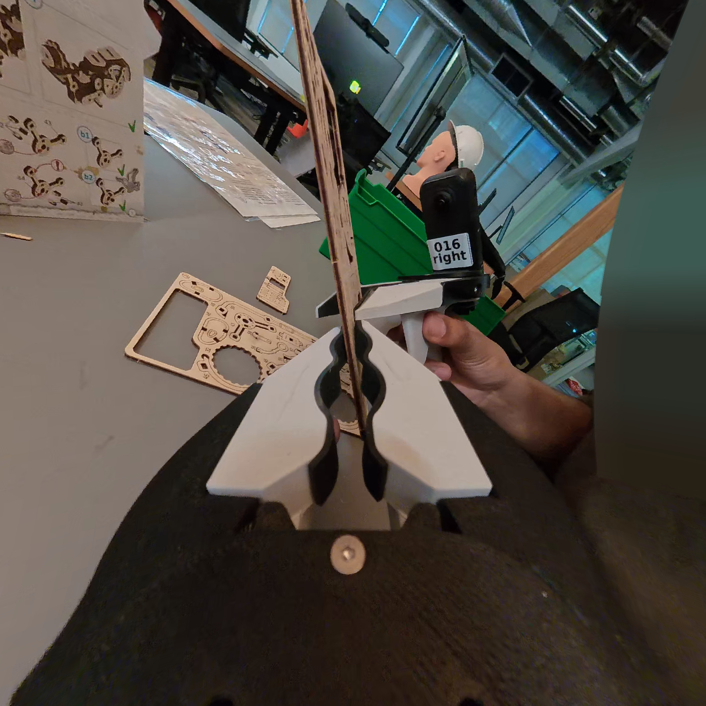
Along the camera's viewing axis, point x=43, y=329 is 13.7 centimeters out.
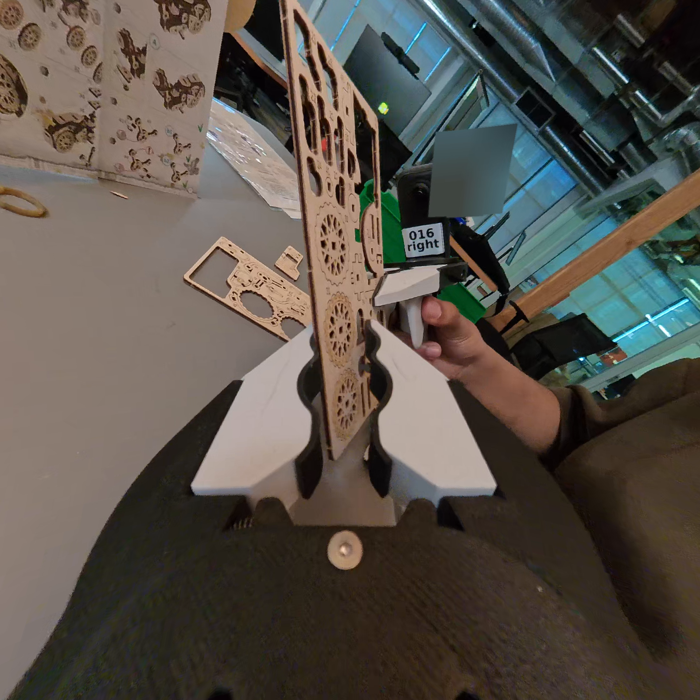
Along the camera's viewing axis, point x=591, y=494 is 25.0 centimeters out.
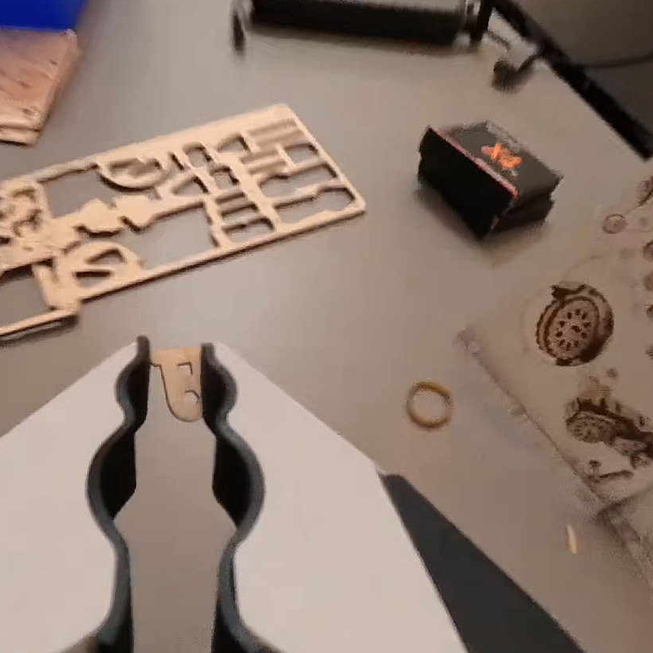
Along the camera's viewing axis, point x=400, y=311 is 30.6 centimeters out.
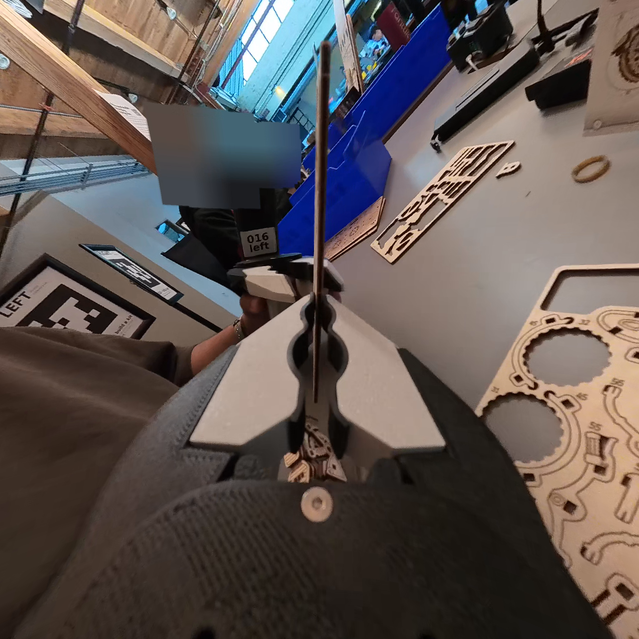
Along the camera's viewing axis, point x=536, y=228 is 19.1 centimeters out.
